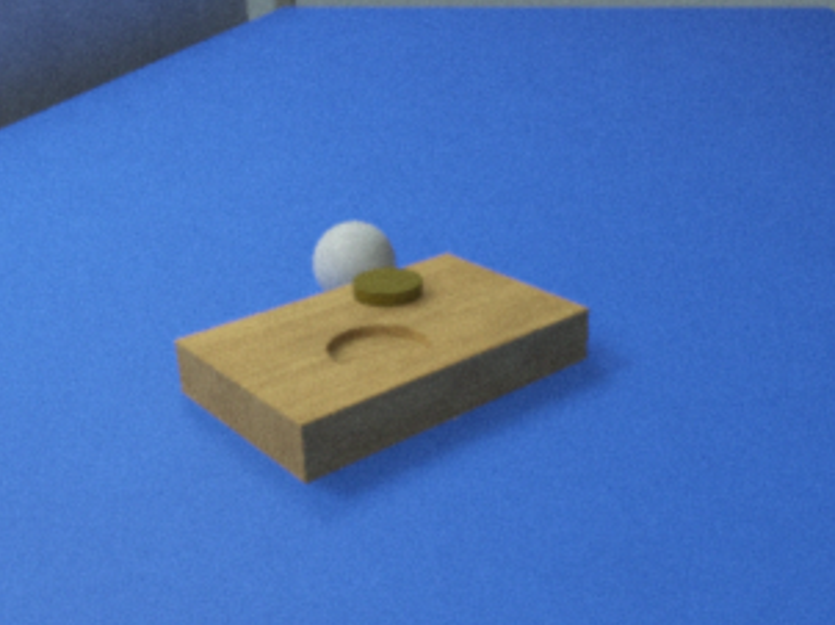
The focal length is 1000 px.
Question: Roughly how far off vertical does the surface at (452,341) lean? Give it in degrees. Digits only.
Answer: 90

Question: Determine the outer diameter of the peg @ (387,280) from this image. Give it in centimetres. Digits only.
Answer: 3

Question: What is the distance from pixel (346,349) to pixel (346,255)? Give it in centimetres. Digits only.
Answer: 8

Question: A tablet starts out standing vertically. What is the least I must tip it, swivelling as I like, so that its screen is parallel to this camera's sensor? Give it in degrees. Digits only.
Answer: 24

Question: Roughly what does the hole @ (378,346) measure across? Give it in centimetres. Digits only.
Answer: 4

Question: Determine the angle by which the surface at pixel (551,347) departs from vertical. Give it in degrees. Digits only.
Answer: 0

